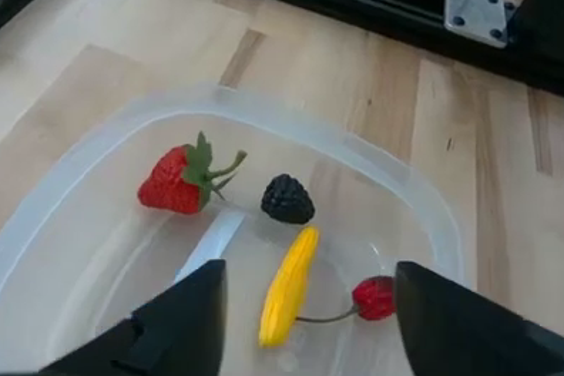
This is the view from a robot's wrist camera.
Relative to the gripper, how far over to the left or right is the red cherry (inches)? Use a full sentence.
I need to move sideways to line up with the red cherry, and the move is 1.4 inches right.
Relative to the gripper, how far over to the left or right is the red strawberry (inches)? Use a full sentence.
I need to move sideways to line up with the red strawberry, and the move is 2.0 inches left.
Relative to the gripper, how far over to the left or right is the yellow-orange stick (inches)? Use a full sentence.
I need to move sideways to line up with the yellow-orange stick, and the move is 0.1 inches left.
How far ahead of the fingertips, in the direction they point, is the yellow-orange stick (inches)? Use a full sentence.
The forward offset of the yellow-orange stick from the gripper's fingertips along the gripper's axis is 3.1 inches.
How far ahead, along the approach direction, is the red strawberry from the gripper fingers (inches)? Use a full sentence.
Looking down the gripper's axis, the fingertips are behind the red strawberry by 3.9 inches.
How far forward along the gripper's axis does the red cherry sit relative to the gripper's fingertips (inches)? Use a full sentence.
The gripper's remaining advance to be level with the red cherry is 3.1 inches.
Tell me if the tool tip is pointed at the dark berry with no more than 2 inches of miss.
Yep.
